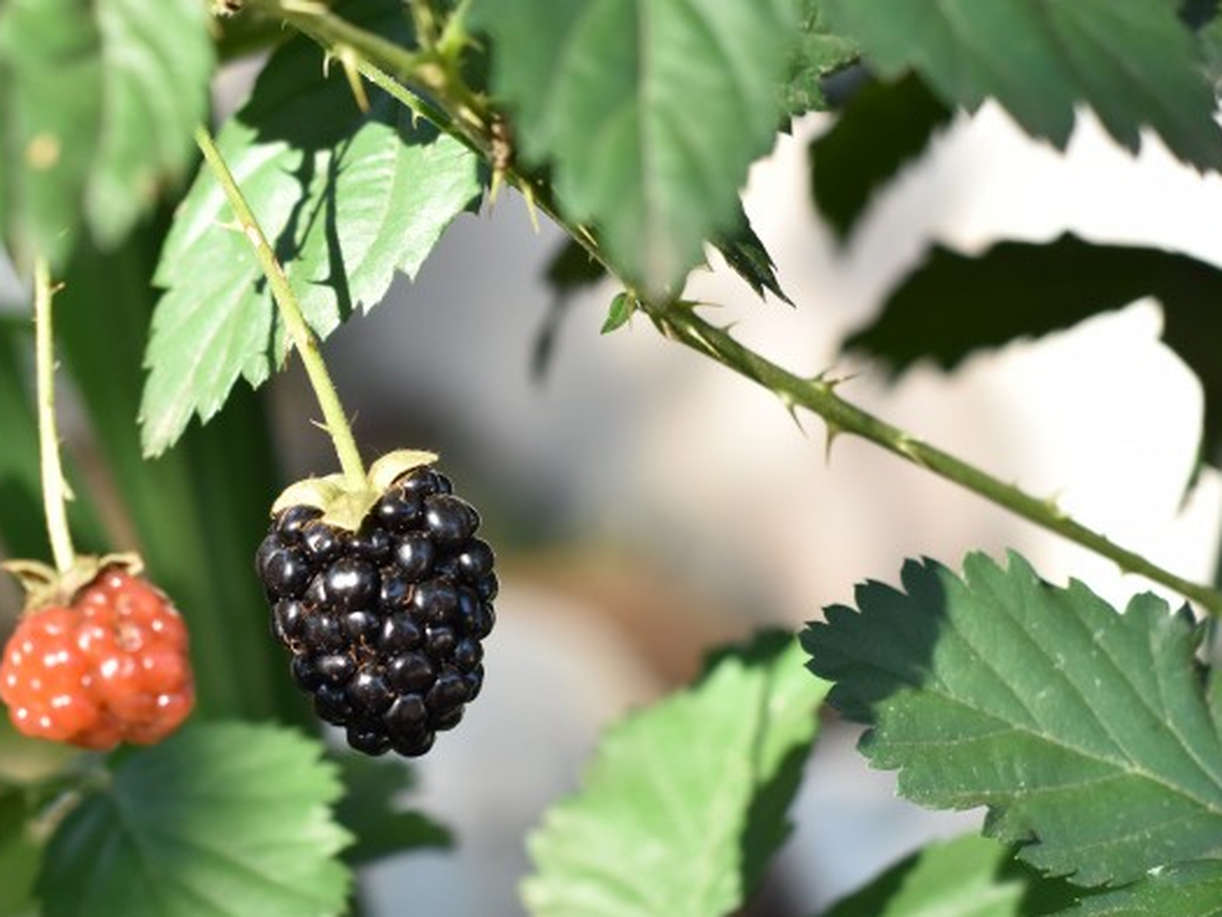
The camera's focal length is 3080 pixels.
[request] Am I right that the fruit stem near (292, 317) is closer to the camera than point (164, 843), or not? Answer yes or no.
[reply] Yes.
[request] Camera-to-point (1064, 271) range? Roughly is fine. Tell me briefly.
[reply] 0.29 m.
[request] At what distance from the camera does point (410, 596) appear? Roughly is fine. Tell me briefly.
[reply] Around 0.22 m.
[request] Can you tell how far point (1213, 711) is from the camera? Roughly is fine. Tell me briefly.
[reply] Depth: 0.24 m.
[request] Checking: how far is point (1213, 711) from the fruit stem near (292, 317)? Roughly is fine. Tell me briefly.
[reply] Approximately 0.08 m.
